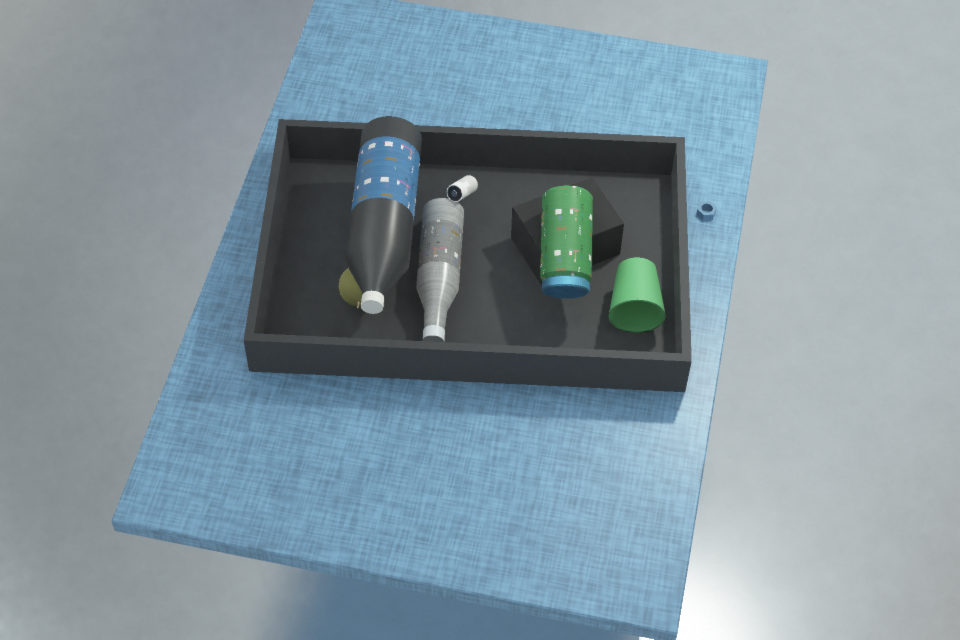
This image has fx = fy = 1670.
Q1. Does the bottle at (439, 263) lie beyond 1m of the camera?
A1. Yes.

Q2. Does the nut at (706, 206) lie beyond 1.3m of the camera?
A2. Yes.

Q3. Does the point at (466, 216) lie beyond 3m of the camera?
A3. No.

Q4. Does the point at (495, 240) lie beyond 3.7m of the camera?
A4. No.

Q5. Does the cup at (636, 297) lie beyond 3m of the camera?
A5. No.

